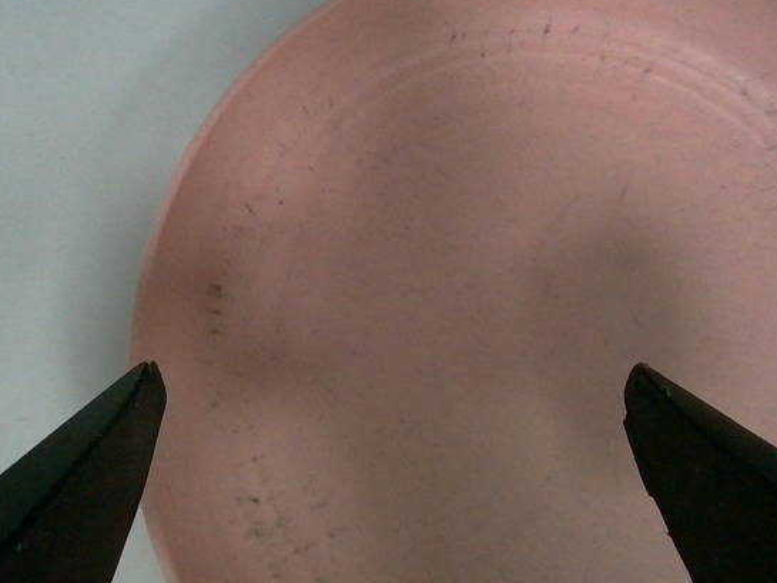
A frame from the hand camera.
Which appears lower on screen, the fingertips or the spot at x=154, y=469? the spot at x=154, y=469
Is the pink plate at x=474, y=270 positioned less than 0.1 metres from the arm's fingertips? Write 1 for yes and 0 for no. 1
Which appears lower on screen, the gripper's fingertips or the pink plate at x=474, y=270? the gripper's fingertips
